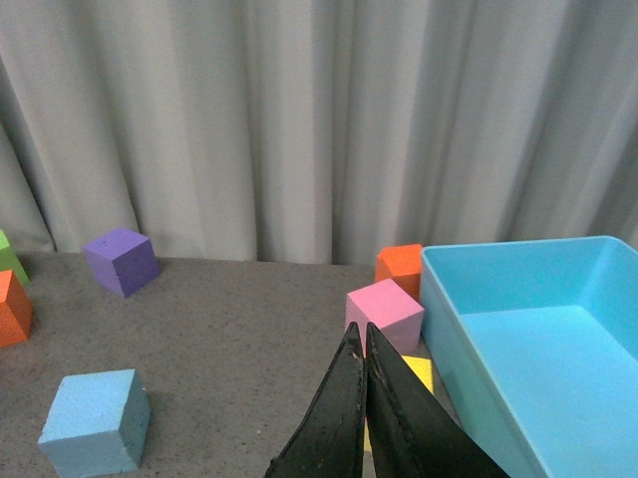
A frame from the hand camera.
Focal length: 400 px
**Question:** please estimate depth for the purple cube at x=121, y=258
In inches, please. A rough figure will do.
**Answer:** 19

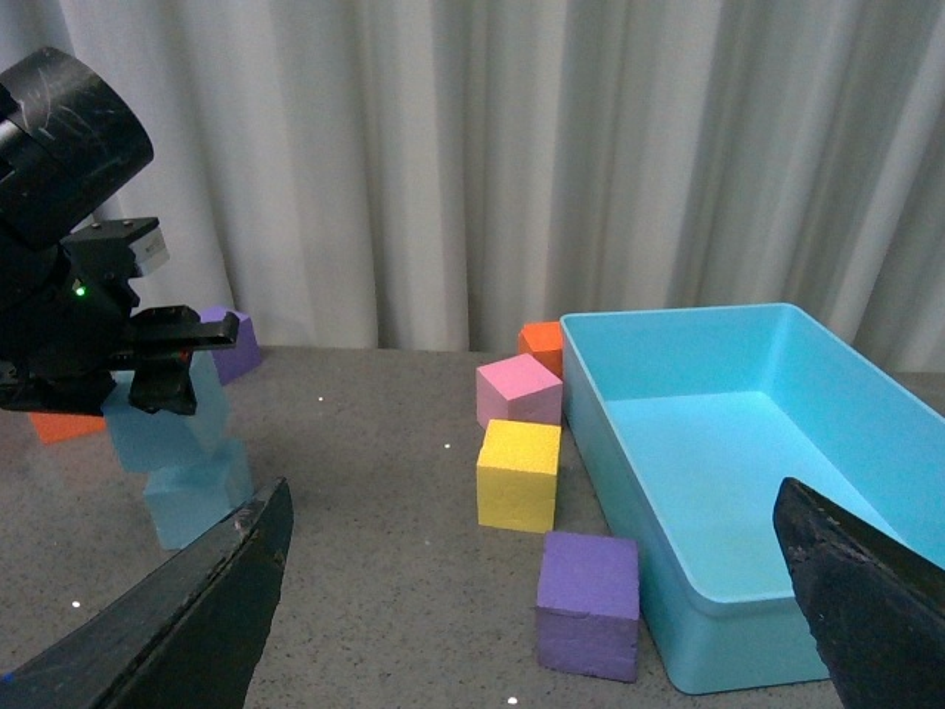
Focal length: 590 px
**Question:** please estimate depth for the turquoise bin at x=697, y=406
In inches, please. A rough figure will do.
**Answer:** 24

